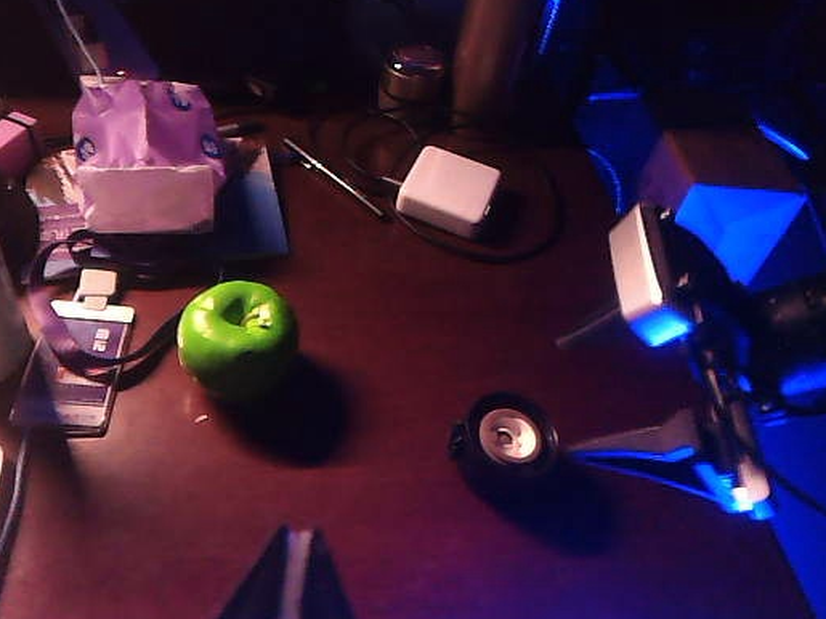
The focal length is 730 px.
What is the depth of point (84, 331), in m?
0.538
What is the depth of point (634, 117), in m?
0.807
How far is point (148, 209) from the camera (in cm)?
56.6
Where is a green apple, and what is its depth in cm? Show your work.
Pixel: (238, 327)
Endpoints: (197, 297), (281, 380)
Apparent span = sqrt((281 - 197)^2 + (380 - 297)^2) = 118 px
Actual span ≈ 8.0 cm
Distance from the camera = focal length * actual span / apparent span = 730 * 8.0 / 118 = 49.5 cm
